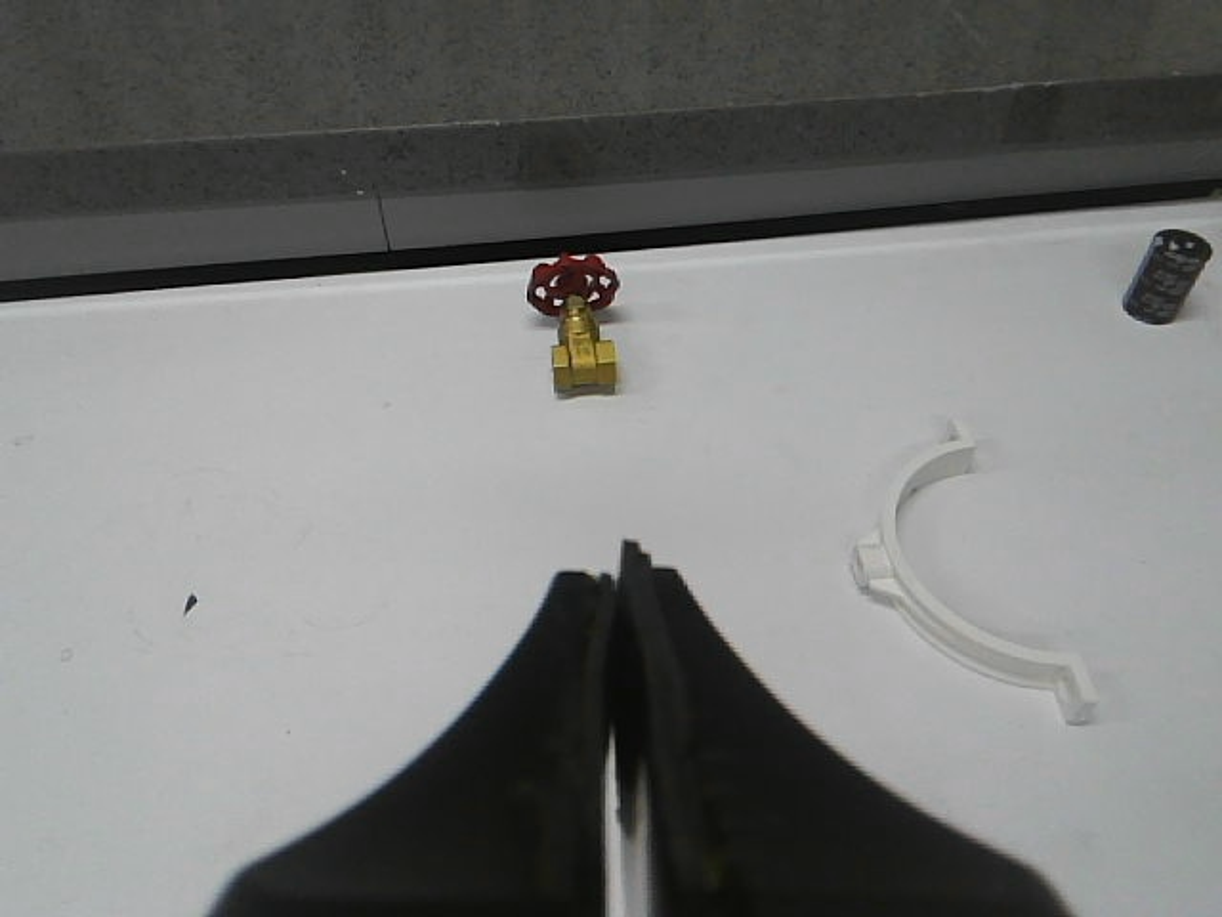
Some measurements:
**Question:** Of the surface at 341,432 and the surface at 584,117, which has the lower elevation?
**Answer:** the surface at 341,432

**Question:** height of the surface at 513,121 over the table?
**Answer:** 0.093 m

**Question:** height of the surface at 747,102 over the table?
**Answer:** 0.092 m

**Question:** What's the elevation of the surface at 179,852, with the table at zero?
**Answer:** 0.000 m

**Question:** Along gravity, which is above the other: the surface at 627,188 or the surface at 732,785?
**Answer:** the surface at 732,785

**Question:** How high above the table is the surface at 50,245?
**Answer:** 0.035 m

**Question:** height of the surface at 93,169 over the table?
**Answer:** 0.084 m

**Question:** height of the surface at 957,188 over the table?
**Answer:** 0.018 m

